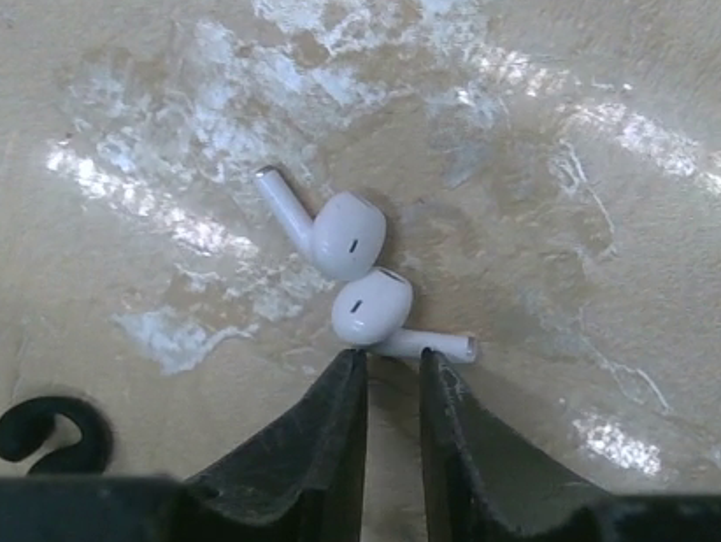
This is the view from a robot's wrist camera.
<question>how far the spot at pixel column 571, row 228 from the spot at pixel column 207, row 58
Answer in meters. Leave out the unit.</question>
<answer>0.086</answer>
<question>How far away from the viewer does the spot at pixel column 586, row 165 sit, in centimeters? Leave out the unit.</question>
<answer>14.1</answer>
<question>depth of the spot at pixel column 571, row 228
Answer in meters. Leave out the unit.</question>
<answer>0.144</answer>
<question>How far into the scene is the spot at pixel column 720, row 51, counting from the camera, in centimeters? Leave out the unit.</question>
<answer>13.3</answer>
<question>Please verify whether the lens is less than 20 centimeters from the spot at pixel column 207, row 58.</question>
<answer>yes</answer>
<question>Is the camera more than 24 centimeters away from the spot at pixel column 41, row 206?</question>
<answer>no</answer>
